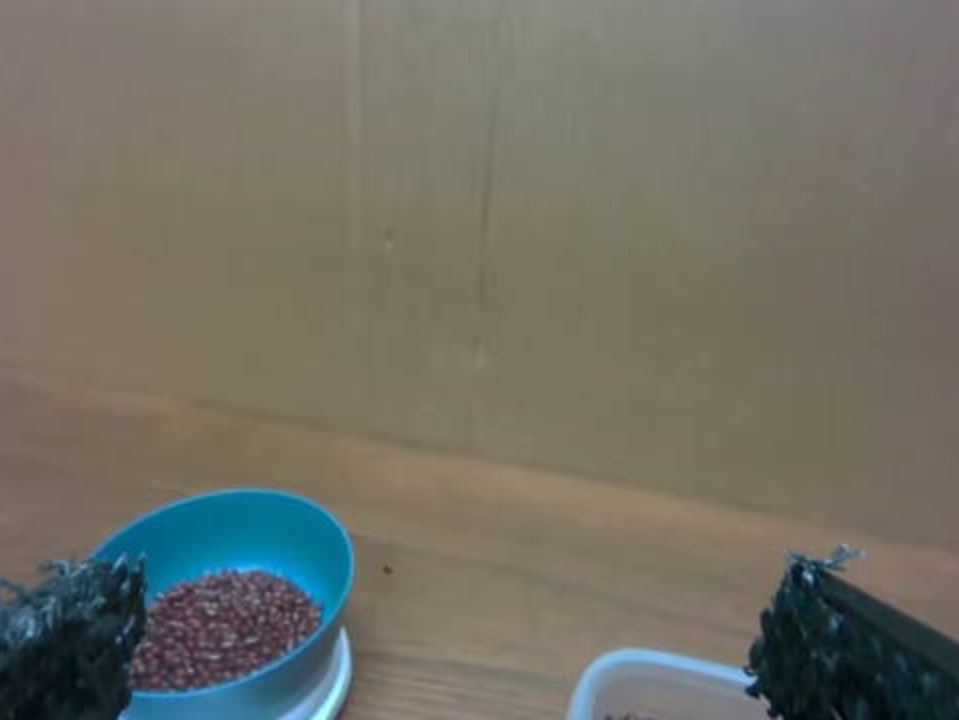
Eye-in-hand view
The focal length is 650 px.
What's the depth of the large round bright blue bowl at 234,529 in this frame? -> approx. 46.0 cm
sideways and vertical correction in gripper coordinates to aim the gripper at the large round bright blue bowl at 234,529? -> left 16.4 cm; down 23.1 cm
